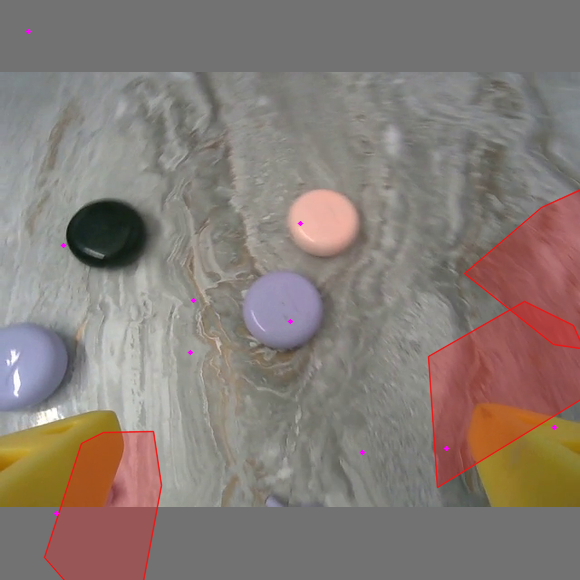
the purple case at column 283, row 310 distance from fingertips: 12.6 centimeters.
